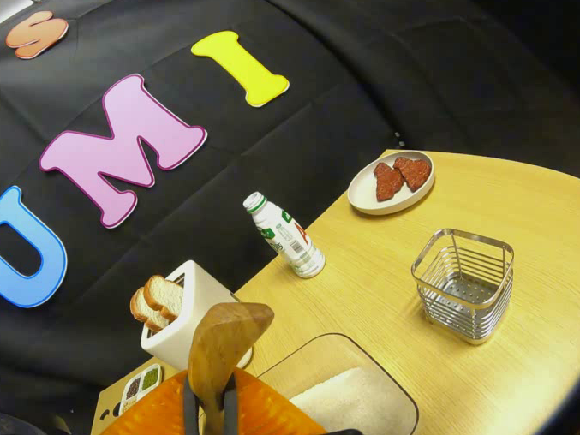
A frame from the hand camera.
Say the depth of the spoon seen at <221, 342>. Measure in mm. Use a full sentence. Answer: The estimated depth of the spoon seen at <221, 342> from the camera is 87 millimeters.
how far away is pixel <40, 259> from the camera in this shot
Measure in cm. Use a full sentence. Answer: Along the camera's viewing axis, pixel <40, 259> is 45.1 centimeters out.
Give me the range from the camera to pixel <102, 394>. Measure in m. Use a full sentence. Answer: The distance between the lens and pixel <102, 394> is 0.480 meters.
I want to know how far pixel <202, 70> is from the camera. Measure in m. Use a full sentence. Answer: In camera coordinates, pixel <202, 70> has a depth of 0.609 meters.
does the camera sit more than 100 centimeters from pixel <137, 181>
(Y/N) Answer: N
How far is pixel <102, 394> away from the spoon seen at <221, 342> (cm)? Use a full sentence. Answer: Going straight from pixel <102, 394> to the spoon seen at <221, 342> covers 80.9 centimeters.
